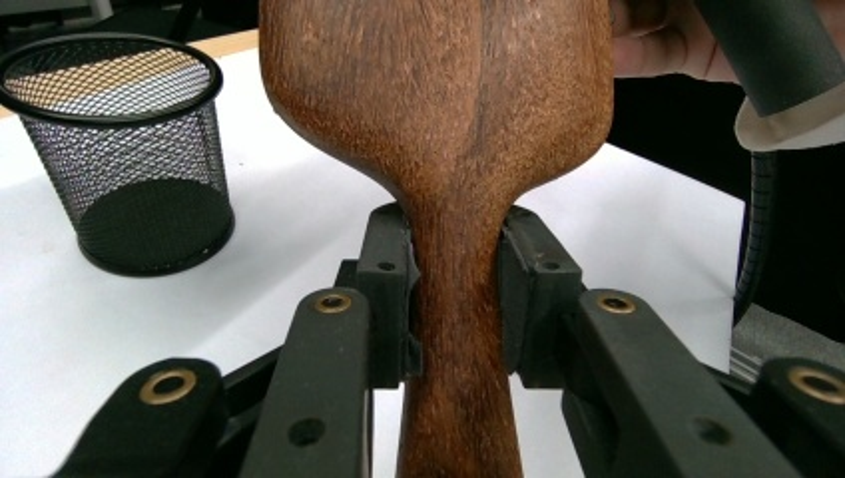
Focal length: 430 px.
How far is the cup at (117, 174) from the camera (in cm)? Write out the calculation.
Actual size ≈ 12.4 cm
Edges: (107, 34), (125, 274)
Size in the image = √((125 - 107)² + (274 - 34)²) = 241 px
Distance = focal length × actual size / size in the image = 430 × 12.4 / 241 = 22.1 cm
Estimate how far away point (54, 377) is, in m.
0.190
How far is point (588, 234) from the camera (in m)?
0.341
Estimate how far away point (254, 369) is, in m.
0.066
